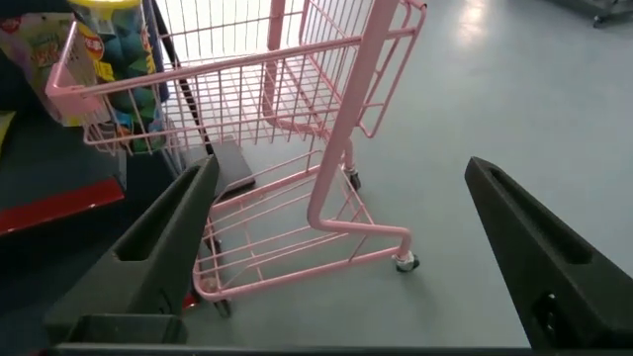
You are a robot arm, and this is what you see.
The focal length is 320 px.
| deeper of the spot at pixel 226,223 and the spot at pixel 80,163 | The spot at pixel 226,223 |
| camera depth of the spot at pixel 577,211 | 119.0 centimetres |
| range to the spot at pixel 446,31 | 204.3 centimetres |
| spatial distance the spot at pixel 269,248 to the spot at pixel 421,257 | 49.4 centimetres |
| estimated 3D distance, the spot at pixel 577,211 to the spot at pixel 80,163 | 152.6 centimetres |
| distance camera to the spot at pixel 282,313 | 92.2 centimetres |
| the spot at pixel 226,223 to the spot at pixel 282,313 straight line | 34.7 centimetres |
